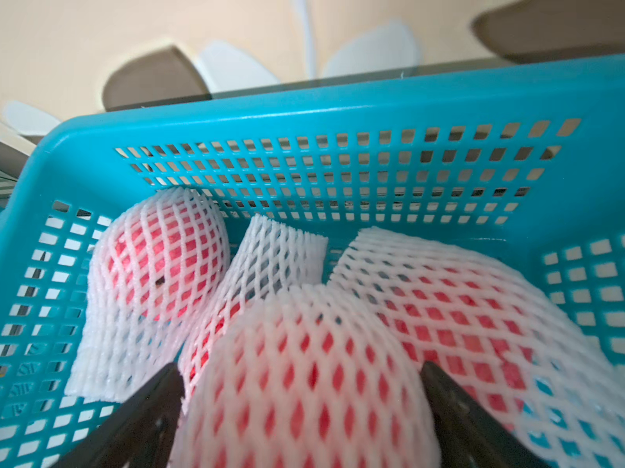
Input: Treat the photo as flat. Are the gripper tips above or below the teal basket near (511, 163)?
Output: below
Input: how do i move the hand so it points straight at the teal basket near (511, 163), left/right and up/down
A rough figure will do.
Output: right 11 centimeters / up 6 centimeters
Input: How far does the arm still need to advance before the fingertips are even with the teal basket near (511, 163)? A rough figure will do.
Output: roughly 7 centimeters
